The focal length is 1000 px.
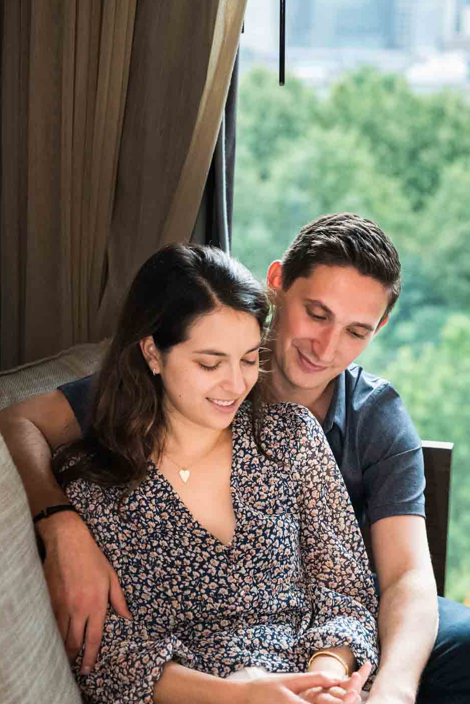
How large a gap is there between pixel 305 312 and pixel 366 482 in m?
0.32

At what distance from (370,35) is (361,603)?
1325 mm

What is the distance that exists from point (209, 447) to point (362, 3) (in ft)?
4.00

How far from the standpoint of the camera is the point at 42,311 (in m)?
2.25

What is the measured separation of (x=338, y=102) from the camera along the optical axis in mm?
2299

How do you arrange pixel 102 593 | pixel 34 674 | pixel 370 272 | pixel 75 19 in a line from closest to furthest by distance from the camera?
1. pixel 34 674
2. pixel 102 593
3. pixel 370 272
4. pixel 75 19

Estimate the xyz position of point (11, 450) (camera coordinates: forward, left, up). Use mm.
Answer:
(1474, 326, -143)

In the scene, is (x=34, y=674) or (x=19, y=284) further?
(x=19, y=284)

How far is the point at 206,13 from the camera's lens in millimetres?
2073

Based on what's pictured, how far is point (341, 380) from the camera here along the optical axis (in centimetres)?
180

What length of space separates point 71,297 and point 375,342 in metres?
0.73

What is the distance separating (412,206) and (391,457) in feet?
2.58

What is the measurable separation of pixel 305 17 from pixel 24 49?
0.64 metres

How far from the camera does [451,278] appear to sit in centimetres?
230

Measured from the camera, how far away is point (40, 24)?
2121mm

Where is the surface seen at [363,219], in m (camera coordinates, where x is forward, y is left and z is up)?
(1.75, -0.23, 0.23)

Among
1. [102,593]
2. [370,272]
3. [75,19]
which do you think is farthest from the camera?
[75,19]

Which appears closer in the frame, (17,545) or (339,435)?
(17,545)

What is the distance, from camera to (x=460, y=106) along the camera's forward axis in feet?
7.28

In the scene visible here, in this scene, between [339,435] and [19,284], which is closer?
[339,435]

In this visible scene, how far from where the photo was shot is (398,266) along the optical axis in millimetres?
1728

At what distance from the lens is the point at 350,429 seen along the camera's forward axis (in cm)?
177

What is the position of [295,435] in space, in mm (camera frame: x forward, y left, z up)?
(1572, -95, -131)
